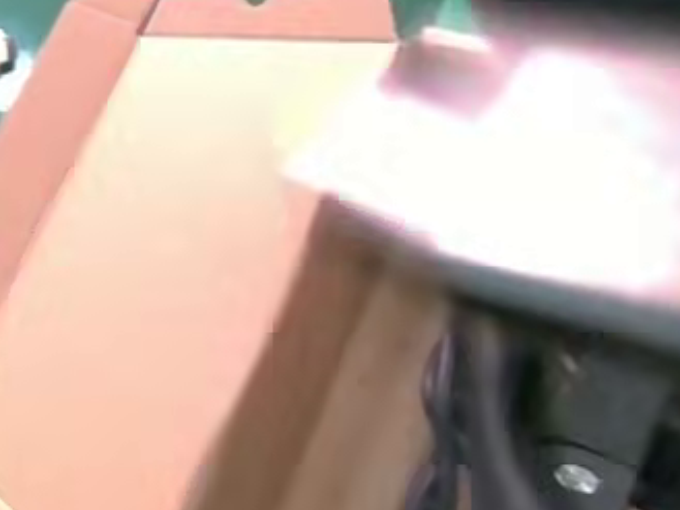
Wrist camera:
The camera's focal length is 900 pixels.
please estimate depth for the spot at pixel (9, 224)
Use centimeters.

Depth: 42.1 cm.

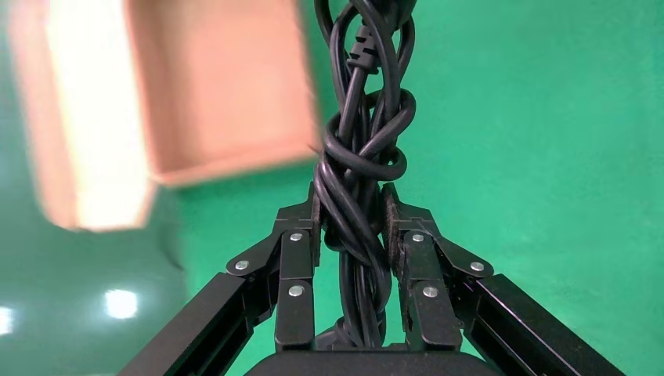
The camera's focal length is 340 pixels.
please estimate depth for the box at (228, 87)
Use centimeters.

Depth: 36.4 cm.

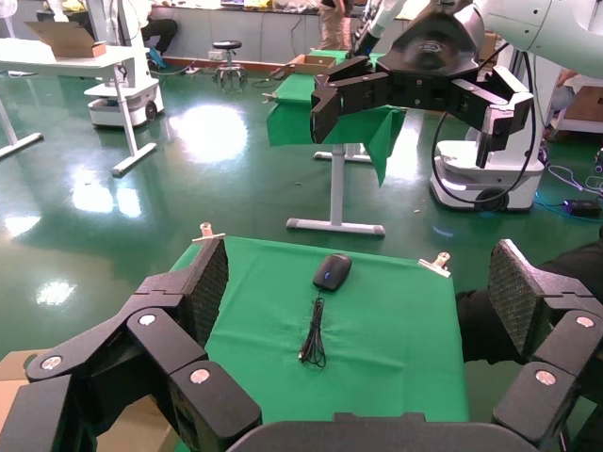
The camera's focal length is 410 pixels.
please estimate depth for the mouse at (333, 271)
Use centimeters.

Depth: 83.4 cm.

